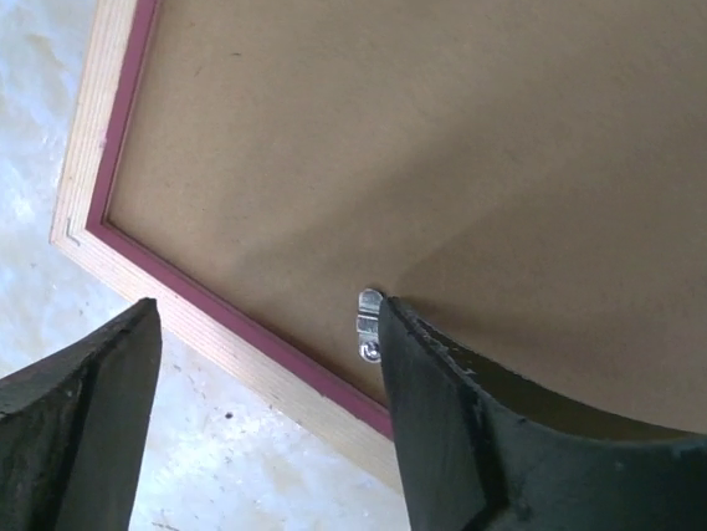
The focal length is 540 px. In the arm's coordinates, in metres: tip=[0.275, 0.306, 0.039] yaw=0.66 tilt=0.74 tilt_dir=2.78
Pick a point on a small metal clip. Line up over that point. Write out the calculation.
Small metal clip: pixel (369, 300)
Going straight down, the gripper lands at: (291, 293)
Offset right in the picture ~ 0.025 m
Offset up in the picture ~ 0.003 m
Picture right, in the arm's axes = (cos(yaw), sin(yaw)) = (cos(0.66), sin(0.66)) = (0.790, 0.613)
Picture up, in the arm's axes = (-sin(yaw), cos(yaw)) = (-0.613, 0.790)
Move = offset right * picture right + offset up * picture up = 0.025 * (0.790, 0.613) + 0.003 * (-0.613, 0.790) = (0.018, 0.018) m
Target = tip + move = (0.275, 0.306) + (0.018, 0.018) = (0.293, 0.324) m
Distance to move = sqrt(0.018**2 + 0.018**2) = 0.025 m
Lined up already (within 0.02 m)? 0.025 >= 0.02, so no
